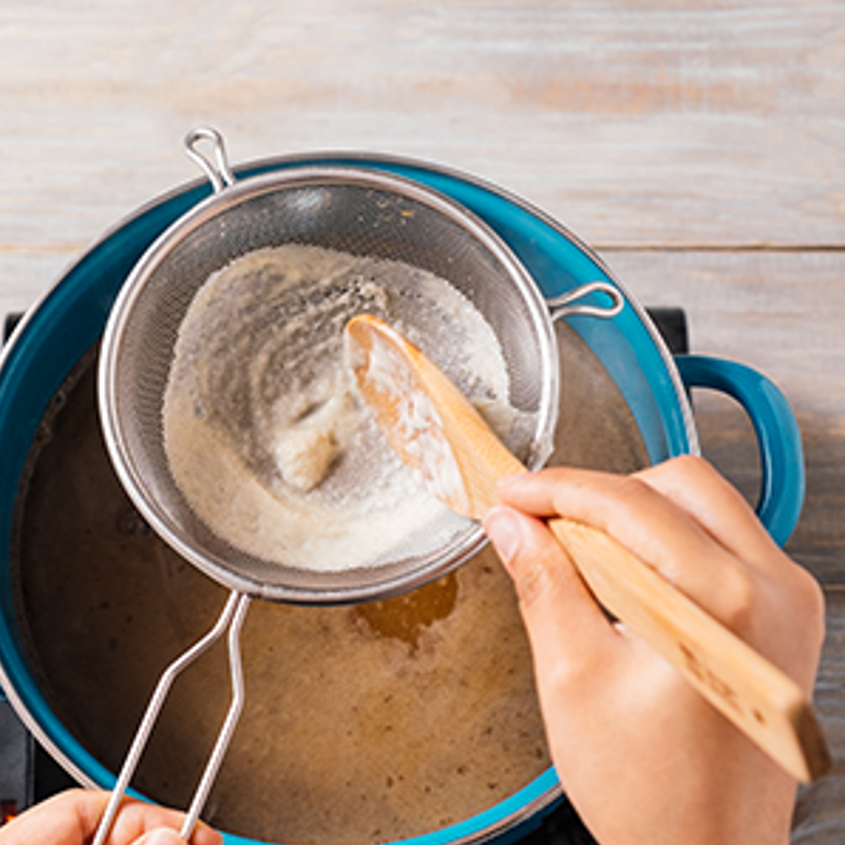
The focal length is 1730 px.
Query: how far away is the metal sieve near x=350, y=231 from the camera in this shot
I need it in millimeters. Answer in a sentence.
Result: The range from the camera to the metal sieve near x=350, y=231 is 707 millimeters.
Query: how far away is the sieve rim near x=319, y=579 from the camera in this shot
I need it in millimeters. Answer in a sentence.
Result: The range from the camera to the sieve rim near x=319, y=579 is 674 millimeters.
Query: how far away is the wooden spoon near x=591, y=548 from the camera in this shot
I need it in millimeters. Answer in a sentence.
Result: The range from the camera to the wooden spoon near x=591, y=548 is 546 millimeters.
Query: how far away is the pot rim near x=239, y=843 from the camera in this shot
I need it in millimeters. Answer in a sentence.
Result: The range from the camera to the pot rim near x=239, y=843 is 652 millimeters.
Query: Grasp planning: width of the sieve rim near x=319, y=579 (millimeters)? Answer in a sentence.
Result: The physical width of the sieve rim near x=319, y=579 comes out to 166 millimeters.
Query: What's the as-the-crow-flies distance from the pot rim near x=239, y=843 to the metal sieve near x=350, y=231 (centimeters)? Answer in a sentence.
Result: The actual distance between the pot rim near x=239, y=843 and the metal sieve near x=350, y=231 is close to 24.9 centimeters.
